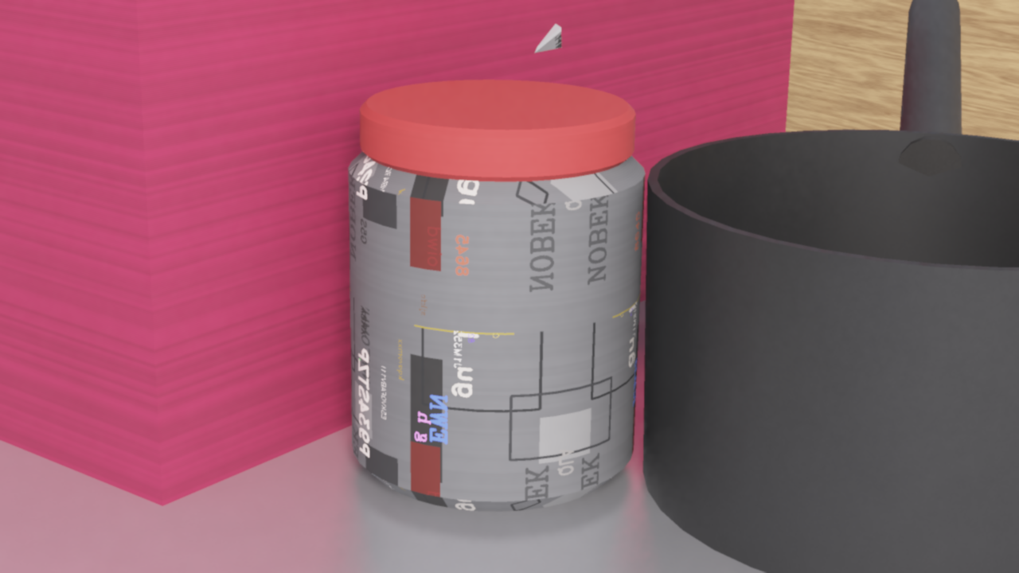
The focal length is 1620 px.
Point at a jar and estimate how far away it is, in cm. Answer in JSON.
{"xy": [494, 291], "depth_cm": 45.8}
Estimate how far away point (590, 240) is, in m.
0.463
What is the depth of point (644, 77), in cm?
65.1
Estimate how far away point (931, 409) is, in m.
0.414
